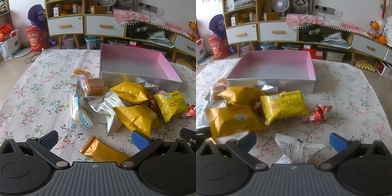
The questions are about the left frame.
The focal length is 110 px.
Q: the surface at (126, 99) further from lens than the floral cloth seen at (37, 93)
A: no
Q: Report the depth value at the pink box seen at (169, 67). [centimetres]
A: about 33.7cm
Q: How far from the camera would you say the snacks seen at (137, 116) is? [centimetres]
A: about 15.7cm
